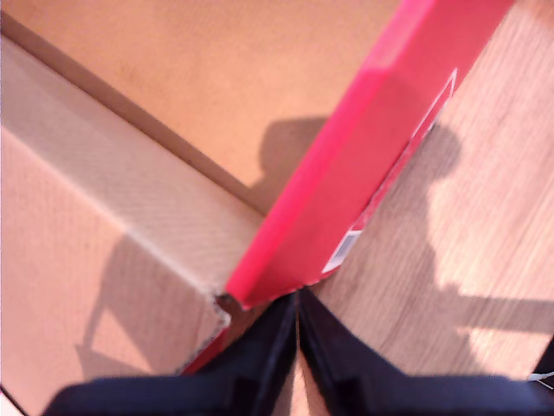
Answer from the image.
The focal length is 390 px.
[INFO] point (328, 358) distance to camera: 0.085 metres
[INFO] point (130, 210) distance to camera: 0.106 metres
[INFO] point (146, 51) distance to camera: 0.228 metres
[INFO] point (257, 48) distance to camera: 0.205 metres
